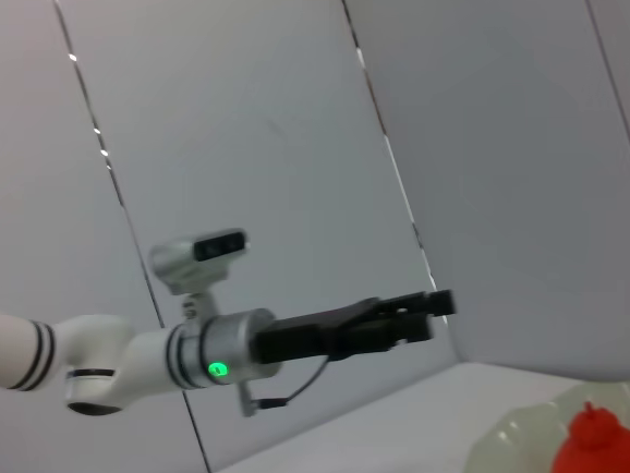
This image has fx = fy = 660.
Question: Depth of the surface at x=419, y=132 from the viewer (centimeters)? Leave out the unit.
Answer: 92.5

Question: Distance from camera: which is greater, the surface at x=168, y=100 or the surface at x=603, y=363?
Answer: surface at x=168, y=100

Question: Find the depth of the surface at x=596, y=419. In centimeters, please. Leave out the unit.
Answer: 47.7

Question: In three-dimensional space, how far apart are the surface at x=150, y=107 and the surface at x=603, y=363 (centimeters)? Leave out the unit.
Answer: 63.9

